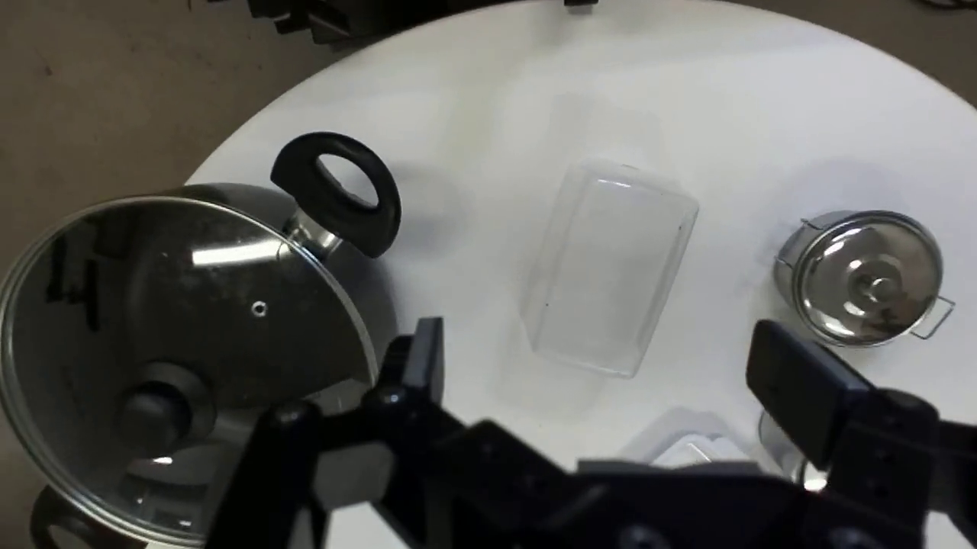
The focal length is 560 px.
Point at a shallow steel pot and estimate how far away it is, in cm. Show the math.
Location: (859, 260)
Opposite edges: (853, 211), (872, 346)
Span in pixels = sqrt((872 - 853)^2 + (346 - 211)^2) = 136 px
Actual span: about 9.7 cm
Depth = focal length * actual span / span in pixels = 560 * 9.7 / 136 = 39.9 cm
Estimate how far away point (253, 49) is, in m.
1.18
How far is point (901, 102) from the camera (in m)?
0.40
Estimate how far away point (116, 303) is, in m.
0.41
